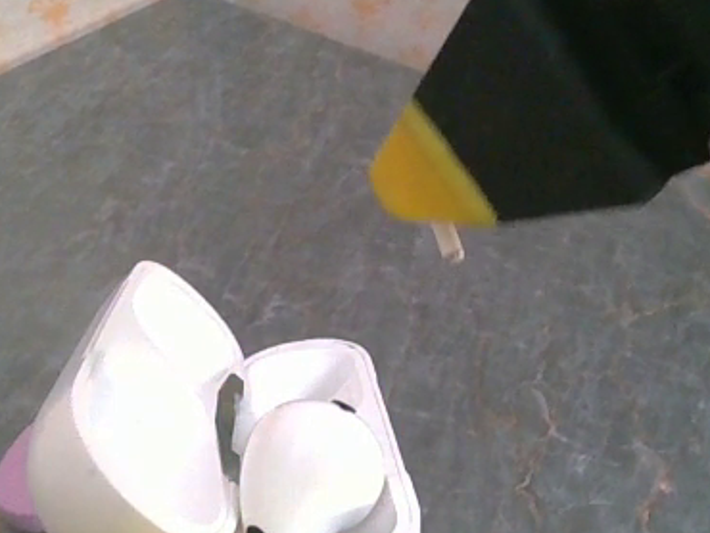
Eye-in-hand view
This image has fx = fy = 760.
### Taking 3.3 cm as the threshold, is point column 89, row 376 beyond it from the camera?
yep

### Taking 9.7 cm as the threshold, is point column 286, row 447 beyond it from the camera?
nope

### Taking 12 cm as the threshold, is point column 672, row 123 beyond it from the camera?
yep

